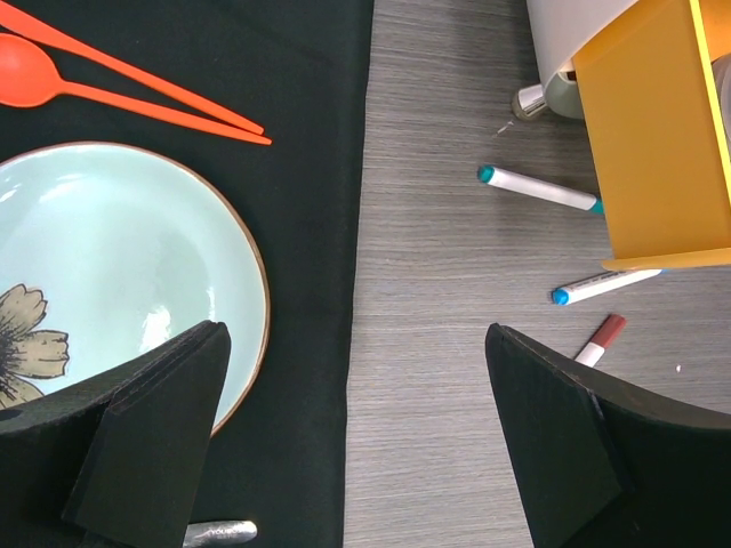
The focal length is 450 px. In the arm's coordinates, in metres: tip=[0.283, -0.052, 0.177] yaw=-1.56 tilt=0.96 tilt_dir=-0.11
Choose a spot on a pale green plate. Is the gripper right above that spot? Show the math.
Pale green plate: pixel (115, 252)
Going straight down, the gripper lands at: (319, 319)
Error right in the image: about -0.127 m
Error up in the image: about 0.041 m
Image right, in the arm's axes = (cos(yaw), sin(yaw)) = (cos(-1.56), sin(-1.56)) = (0.011, -1.000)
Image up, in the arm's axes = (-sin(yaw), cos(yaw)) = (1.000, 0.011)
Move = error right * image right + error up * image up = -0.127 * (0.011, -1.000) + 0.041 * (1.000, 0.011) = (0.040, 0.127) m
Goal = tip + move = (0.283, -0.052) + (0.040, 0.127) = (0.323, 0.075) m
Length of the move = sqrt(0.040^2 + 0.127^2) = 0.133 m
Lined up (within 0.02 m)? 0.133 >= 0.02, so no
